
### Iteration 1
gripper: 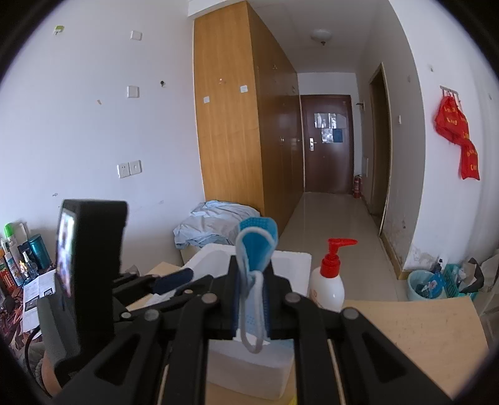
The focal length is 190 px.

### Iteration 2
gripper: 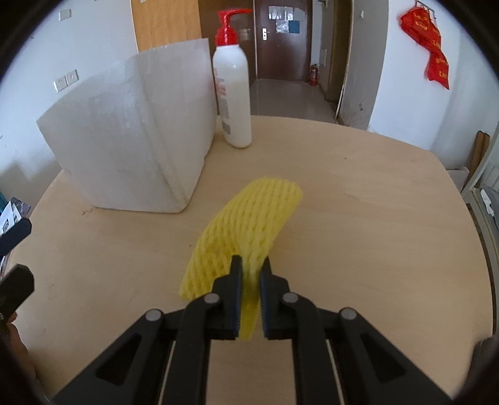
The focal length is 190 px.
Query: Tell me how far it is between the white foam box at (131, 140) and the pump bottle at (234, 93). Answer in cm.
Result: Close to 14 centimeters.
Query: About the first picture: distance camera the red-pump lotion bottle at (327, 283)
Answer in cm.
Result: Maybe 23 centimeters.
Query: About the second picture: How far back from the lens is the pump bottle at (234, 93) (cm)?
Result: The depth is 20 centimeters.
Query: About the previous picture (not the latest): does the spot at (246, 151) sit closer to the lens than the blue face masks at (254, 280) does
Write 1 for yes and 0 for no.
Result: 0
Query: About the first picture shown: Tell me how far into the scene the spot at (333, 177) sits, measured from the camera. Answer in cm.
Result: Roughly 355 centimeters from the viewpoint.
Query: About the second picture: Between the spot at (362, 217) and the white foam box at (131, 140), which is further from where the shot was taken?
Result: The spot at (362, 217), by depth.
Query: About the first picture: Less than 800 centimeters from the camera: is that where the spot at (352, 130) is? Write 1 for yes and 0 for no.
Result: 1
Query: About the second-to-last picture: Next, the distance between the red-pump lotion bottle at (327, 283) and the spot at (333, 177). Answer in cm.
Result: It comes to 375 centimeters.
